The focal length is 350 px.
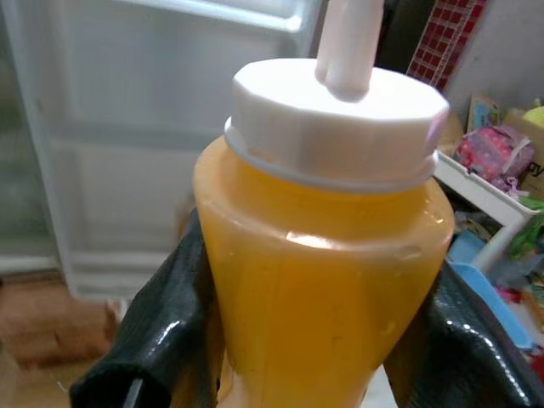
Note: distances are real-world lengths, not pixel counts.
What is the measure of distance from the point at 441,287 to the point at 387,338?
0.014m

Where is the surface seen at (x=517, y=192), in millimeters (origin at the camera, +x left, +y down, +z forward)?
(-808, -27, 1104)

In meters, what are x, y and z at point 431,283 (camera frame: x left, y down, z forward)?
(-0.030, 0.015, 0.062)

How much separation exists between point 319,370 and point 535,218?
1282 mm

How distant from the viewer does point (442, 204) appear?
0.068 m

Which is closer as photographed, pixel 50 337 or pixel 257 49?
pixel 257 49

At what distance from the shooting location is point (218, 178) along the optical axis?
6.4cm

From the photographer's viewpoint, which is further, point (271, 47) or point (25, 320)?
point (25, 320)

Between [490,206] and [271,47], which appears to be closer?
[271,47]

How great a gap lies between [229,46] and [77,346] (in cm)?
79.6

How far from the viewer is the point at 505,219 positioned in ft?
3.561

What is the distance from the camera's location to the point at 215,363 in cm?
6.5

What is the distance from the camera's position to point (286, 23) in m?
0.425

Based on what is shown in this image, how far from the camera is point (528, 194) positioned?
1106 millimetres

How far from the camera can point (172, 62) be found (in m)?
0.488

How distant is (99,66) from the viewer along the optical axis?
0.478m

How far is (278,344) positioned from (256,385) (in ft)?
0.051
